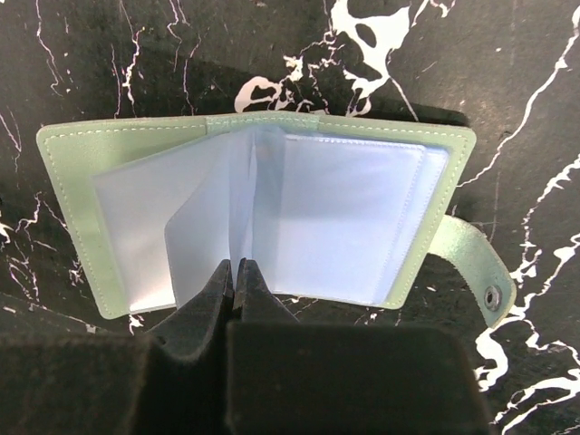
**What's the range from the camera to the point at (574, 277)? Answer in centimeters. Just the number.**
18.4

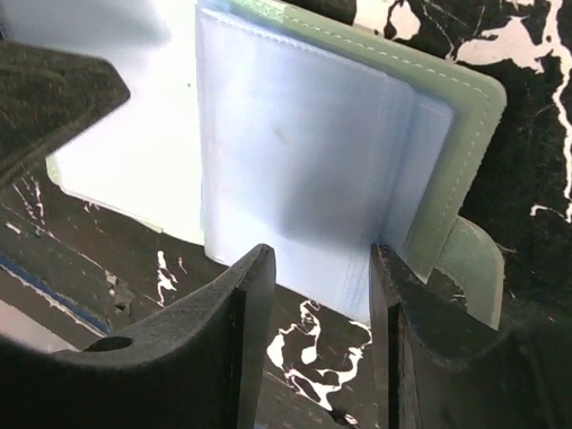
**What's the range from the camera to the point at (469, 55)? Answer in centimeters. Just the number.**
10.7

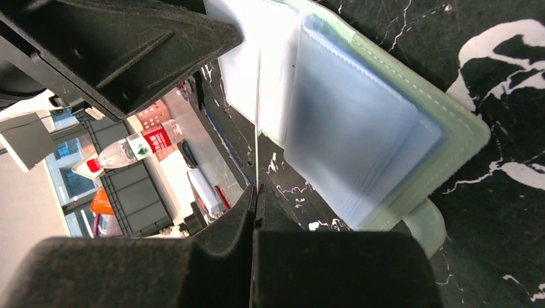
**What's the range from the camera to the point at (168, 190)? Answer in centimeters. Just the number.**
227.1

